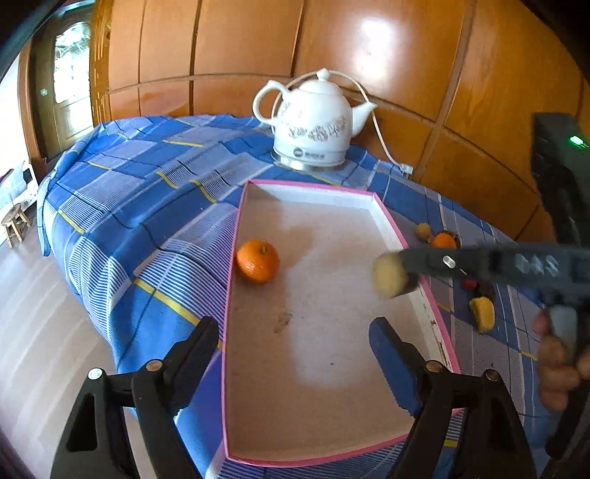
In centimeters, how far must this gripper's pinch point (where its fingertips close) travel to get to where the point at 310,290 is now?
8.5

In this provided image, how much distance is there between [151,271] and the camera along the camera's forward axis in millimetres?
198

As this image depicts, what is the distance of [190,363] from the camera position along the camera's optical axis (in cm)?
7.6

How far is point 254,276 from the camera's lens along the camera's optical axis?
19.0 cm

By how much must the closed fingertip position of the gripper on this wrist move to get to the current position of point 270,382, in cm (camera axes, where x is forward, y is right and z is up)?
(1.9, -1.7, -5.8)

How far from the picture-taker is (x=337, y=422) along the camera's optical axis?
0.13 meters

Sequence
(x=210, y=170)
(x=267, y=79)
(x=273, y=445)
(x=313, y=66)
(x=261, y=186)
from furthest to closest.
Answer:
1. (x=267, y=79)
2. (x=313, y=66)
3. (x=210, y=170)
4. (x=261, y=186)
5. (x=273, y=445)

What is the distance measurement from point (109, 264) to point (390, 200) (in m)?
0.42

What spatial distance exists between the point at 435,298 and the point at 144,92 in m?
1.19

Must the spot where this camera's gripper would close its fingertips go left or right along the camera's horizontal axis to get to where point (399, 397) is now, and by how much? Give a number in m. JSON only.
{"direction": "right", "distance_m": 0.041}

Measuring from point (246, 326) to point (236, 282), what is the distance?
4.1cm

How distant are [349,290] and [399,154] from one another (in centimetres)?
44.6

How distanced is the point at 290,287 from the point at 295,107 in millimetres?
313

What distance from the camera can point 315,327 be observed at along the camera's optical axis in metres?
0.19

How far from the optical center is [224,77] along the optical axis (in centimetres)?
51.3

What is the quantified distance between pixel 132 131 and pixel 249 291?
2.306ft

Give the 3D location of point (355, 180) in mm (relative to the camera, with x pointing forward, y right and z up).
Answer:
(400, 117, 144)

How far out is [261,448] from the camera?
113 millimetres

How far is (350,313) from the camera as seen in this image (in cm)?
20.2

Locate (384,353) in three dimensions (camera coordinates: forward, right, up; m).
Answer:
(0.091, 0.042, -0.044)

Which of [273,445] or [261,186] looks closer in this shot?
[273,445]

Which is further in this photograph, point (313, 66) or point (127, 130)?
point (127, 130)

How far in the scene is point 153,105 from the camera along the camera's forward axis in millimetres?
659

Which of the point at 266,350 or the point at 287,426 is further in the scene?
the point at 266,350

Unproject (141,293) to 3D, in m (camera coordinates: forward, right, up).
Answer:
(0.182, -0.147, -0.036)

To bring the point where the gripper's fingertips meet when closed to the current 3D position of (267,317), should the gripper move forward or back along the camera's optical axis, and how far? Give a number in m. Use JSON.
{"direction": "forward", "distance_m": 0.057}

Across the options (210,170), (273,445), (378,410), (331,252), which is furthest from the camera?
(210,170)
